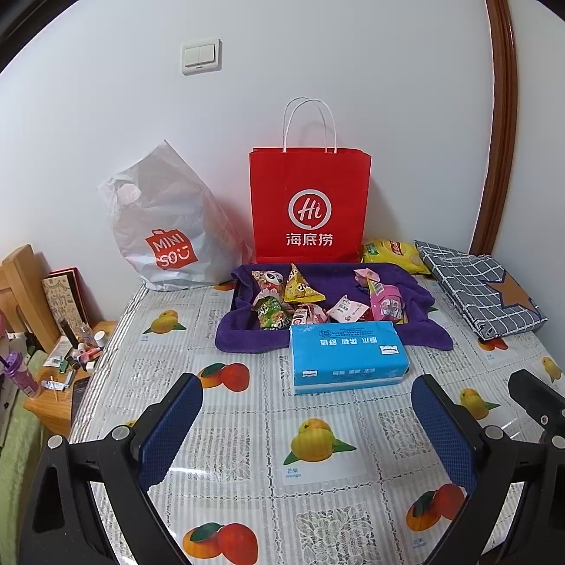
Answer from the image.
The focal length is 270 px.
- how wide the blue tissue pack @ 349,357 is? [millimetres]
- My estimate is 94 millimetres.
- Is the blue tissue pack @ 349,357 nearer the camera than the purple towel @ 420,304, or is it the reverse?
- It's the blue tissue pack.
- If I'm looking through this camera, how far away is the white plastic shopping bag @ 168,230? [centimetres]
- The white plastic shopping bag @ 168,230 sits about 43.3 centimetres away.
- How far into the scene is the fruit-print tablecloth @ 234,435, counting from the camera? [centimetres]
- Roughly 29.5 centimetres from the viewpoint.
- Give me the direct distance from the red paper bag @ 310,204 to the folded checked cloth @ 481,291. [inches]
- Roughly 17.5 inches.
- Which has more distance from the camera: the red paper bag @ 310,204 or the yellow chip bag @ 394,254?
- It would be the yellow chip bag.
